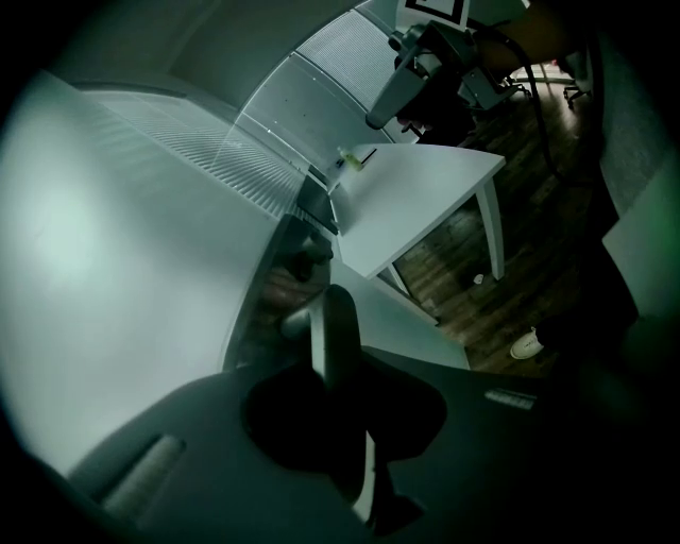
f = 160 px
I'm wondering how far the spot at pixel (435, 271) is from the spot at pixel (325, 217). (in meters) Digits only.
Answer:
0.830
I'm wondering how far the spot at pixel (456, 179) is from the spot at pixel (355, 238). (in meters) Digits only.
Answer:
0.383
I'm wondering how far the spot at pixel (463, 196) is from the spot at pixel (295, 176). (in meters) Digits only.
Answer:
1.030
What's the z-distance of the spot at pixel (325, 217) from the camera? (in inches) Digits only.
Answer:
27.9
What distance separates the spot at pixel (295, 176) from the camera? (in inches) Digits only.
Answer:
39.8
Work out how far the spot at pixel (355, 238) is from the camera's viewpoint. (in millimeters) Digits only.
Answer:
595
